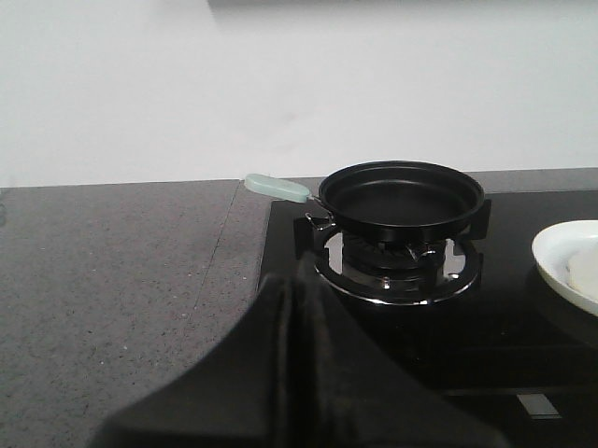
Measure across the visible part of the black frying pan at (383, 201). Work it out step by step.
True span ≈ 15.9 cm
Edge pixels: (319, 202), (483, 202)
Span in the image = 483 − 319 = 164 px
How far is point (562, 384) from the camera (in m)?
0.35
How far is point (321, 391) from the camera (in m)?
0.07
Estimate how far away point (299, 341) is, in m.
0.10
